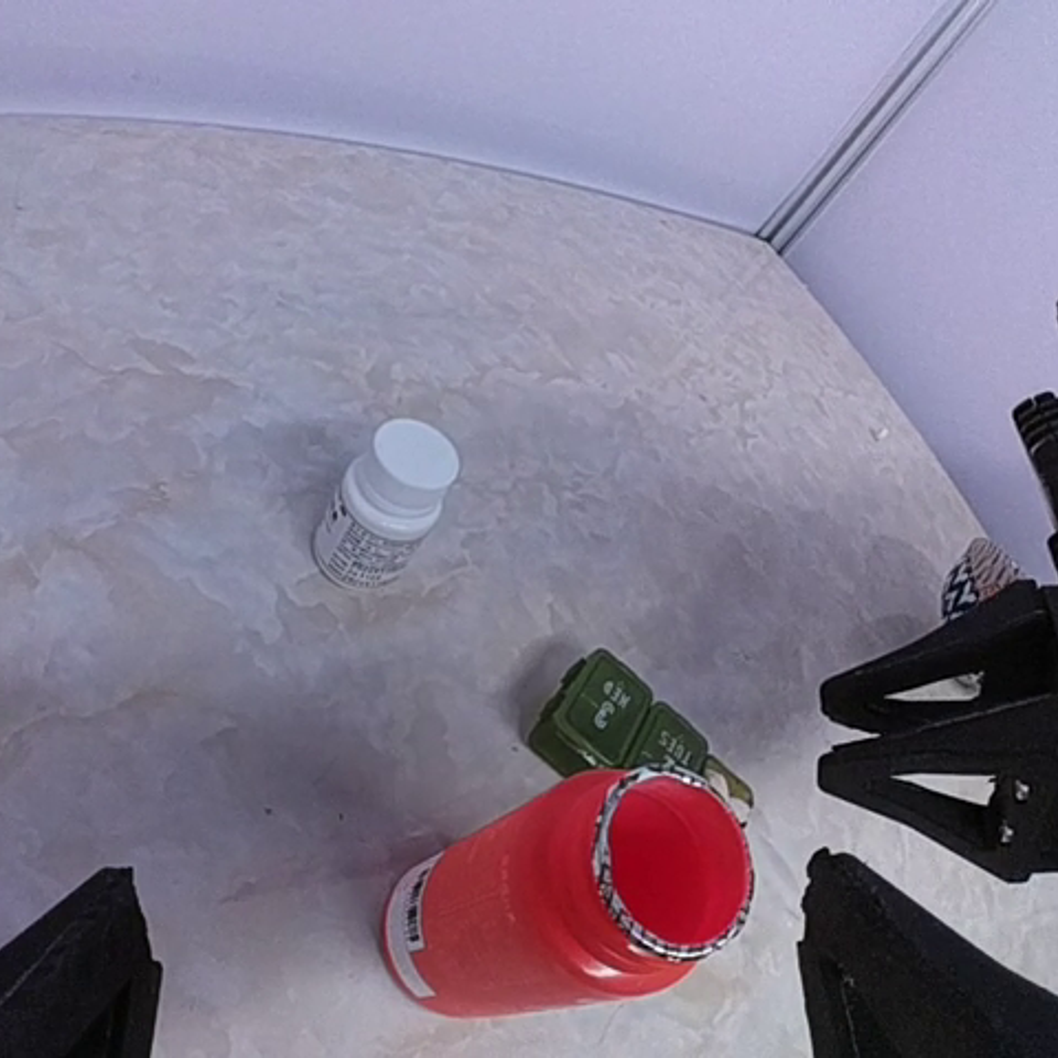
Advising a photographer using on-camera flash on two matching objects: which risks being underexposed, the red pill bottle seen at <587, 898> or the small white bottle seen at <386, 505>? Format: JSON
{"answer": "the small white bottle"}
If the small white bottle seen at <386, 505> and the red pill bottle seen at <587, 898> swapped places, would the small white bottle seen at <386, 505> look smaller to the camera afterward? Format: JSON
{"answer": "no"}
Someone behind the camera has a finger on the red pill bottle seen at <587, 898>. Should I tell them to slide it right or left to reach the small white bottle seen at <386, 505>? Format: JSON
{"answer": "left"}
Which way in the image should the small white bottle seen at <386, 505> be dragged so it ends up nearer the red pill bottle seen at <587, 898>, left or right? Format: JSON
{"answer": "right"}
